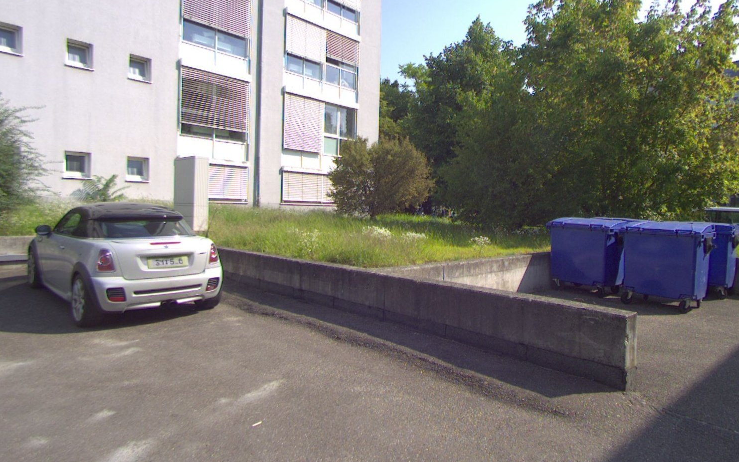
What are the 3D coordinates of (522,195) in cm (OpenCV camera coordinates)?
(423, -94, 1347)

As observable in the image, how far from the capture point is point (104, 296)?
576cm

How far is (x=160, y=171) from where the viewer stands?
16.3 metres

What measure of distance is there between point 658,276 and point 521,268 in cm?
212

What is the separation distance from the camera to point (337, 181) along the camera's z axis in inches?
708

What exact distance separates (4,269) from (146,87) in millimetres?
8676

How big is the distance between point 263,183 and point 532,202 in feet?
33.5

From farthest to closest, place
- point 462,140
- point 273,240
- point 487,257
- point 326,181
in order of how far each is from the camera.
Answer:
point 326,181 > point 462,140 > point 273,240 > point 487,257

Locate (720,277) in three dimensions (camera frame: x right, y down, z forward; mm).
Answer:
(6252, 792, 8578)

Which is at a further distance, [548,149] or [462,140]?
[462,140]

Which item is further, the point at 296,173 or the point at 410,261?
the point at 296,173

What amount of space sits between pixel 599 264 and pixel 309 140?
14.8m

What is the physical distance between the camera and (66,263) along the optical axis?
20.9 feet

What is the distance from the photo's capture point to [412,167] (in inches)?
690

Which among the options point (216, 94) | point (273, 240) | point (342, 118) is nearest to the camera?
point (273, 240)

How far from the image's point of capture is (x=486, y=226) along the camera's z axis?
14.6 metres

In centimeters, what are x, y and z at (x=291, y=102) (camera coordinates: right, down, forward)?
(-315, -505, 2016)

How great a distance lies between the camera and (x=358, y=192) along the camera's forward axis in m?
17.6

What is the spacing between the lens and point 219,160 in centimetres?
1777

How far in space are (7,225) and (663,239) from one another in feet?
36.5

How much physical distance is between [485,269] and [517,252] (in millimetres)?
1402

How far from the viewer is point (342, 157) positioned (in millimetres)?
18583
